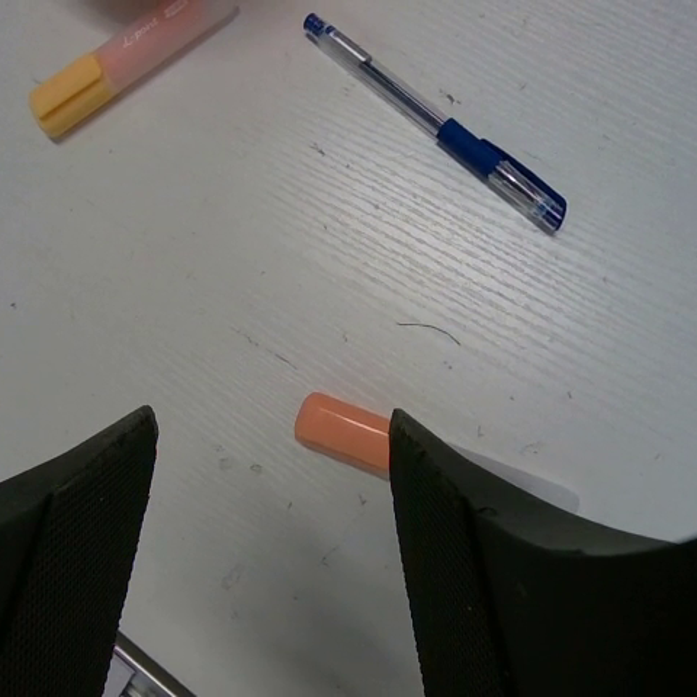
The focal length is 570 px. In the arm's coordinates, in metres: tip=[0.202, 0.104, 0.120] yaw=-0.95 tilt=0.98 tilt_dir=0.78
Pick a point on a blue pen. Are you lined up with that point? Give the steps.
Blue pen: pixel (487, 160)
Spot straight below the gripper: (333, 413)
Offset right in the picture ≈ 0.065 m
Offset up in the picture ≈ 0.107 m
Picture right, in the arm's axes = (cos(yaw), sin(yaw)) = (cos(-0.95), sin(-0.95)) = (0.582, -0.813)
Picture up, in the arm's axes = (-sin(yaw), cos(yaw)) = (0.813, 0.582)
Move = offset right × picture right + offset up × picture up = 0.065 × (0.582, -0.813) + 0.107 × (0.813, 0.582) = (0.125, 0.009) m
New position = tip + move = (0.202, 0.104) + (0.125, 0.009) = (0.327, 0.113) m
Length of the move = √(0.125² + 0.009²) = 0.125 m
Lined up (within 0.02 m)? 0.125 ≥ 0.02, so no
